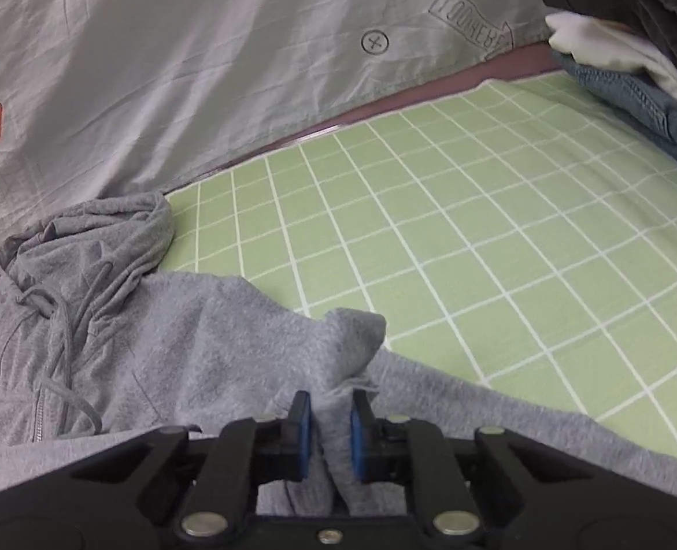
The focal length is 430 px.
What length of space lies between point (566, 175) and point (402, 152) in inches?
5.93

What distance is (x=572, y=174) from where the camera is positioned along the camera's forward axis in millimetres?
306

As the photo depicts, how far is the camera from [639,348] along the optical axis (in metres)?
0.190

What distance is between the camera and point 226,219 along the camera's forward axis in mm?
380

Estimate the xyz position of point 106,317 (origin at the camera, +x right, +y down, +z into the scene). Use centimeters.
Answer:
(-17.2, 3.0, 28.5)

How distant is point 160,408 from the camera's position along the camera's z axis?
220 mm

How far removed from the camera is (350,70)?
1.409 ft

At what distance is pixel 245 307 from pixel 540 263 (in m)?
0.189

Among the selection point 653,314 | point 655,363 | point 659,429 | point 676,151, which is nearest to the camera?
point 659,429

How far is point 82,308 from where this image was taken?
0.287 meters

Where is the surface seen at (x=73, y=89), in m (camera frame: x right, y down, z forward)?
(-0.285, -0.204, 0.371)

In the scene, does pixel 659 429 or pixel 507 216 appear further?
pixel 507 216

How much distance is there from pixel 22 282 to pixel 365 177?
35.1 centimetres

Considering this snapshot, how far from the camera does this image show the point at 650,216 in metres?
0.255

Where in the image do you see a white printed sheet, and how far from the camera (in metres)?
(151,37), 0.368 metres

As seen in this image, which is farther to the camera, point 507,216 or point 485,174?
point 485,174

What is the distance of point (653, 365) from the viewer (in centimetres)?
18.1

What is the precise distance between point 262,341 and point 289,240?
103 mm
